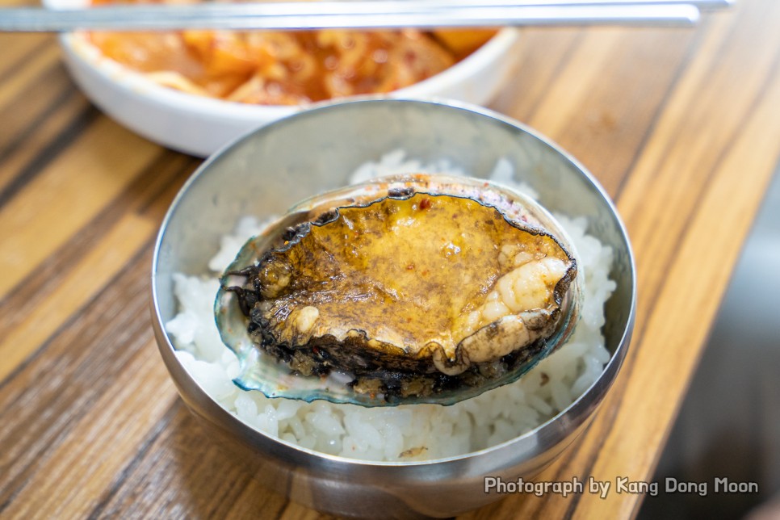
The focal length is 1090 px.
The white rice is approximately 9.7 cm in width.
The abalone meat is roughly 4.7 cm across.
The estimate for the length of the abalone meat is 7.6 cm.
